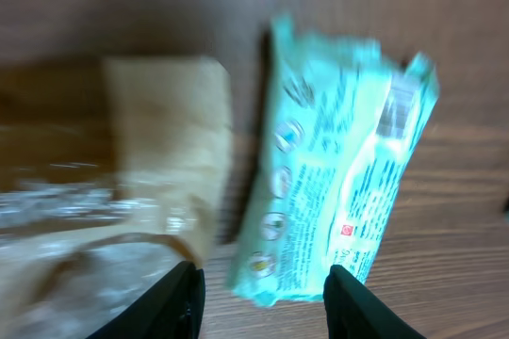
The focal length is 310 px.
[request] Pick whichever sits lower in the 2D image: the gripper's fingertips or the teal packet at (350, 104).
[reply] In the 2D image, the gripper's fingertips appear lower than the teal packet at (350, 104).
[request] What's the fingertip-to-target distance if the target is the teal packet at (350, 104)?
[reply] Something like 7.3 centimetres.
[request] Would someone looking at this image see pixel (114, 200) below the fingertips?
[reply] No.
